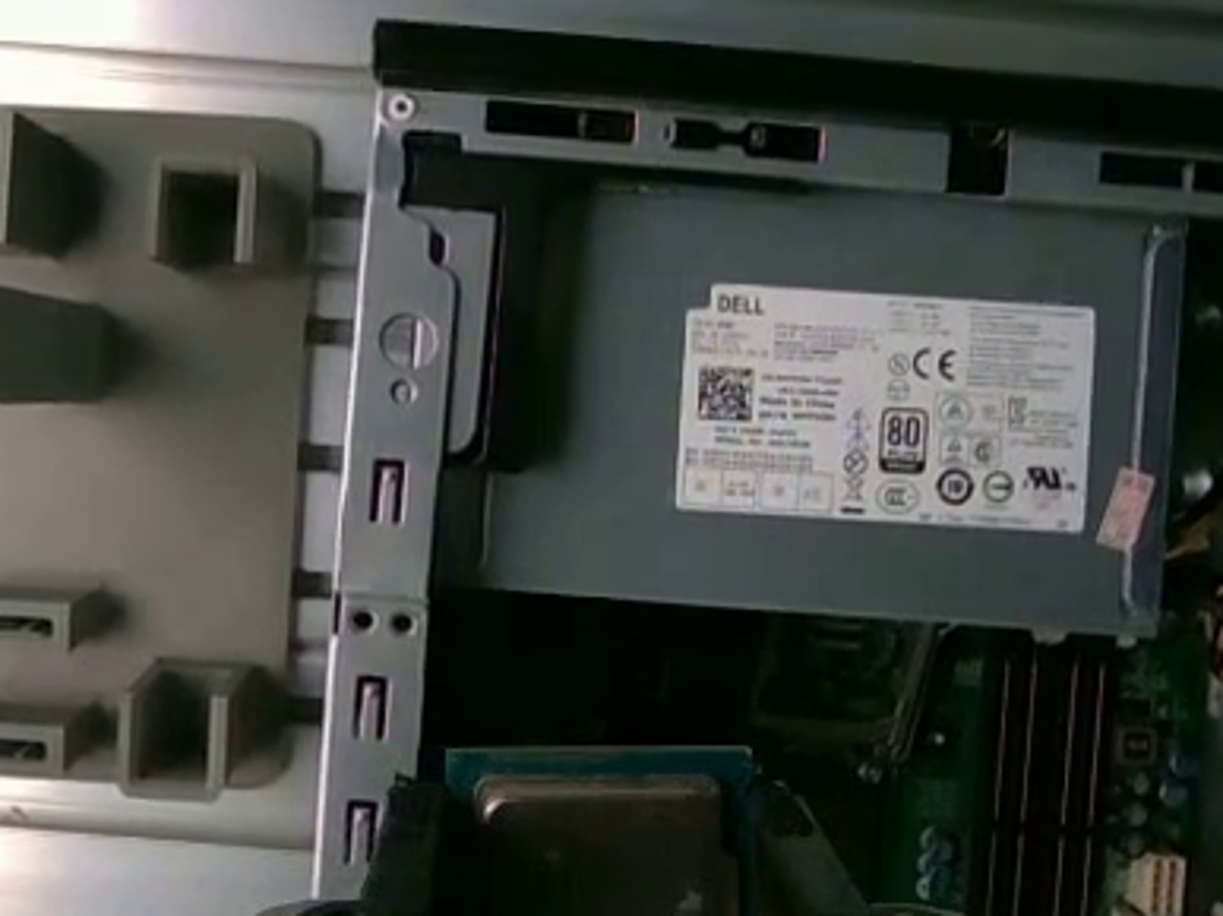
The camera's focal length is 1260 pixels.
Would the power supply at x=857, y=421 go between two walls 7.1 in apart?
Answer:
yes
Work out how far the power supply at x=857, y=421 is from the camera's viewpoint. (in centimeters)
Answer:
The camera is separated from the power supply at x=857, y=421 by 23.5 cm.
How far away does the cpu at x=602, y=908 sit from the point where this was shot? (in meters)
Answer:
Along the camera's viewing axis, the cpu at x=602, y=908 is 0.148 m out.
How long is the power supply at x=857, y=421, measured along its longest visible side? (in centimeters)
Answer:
Judging from the image, the power supply at x=857, y=421 is about 11.6 cm long.
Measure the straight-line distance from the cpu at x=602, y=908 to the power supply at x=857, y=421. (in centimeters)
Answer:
The Euclidean distance from the cpu at x=602, y=908 to the power supply at x=857, y=421 measures 11.6 cm.
